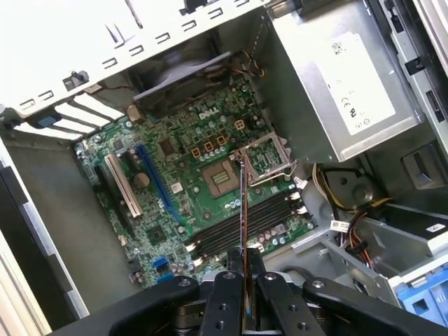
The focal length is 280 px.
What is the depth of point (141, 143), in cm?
35.8
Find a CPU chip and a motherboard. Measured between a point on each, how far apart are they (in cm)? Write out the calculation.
CPU chip: at (220, 176), depth ≈ 36.6 cm
Motherboard: at (164, 175), depth ≈ 36.5 cm
Offset in the image plane ≈ 7.4 cm
Depth offset = 36.6 − 36.5 = 0.1 cm
Straight-line distance = √(offset in the image plane² + depth offset²) = √(7.4² + 0.1²) = 7.4 cm
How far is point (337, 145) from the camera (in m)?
0.227
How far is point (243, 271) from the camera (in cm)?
13.0
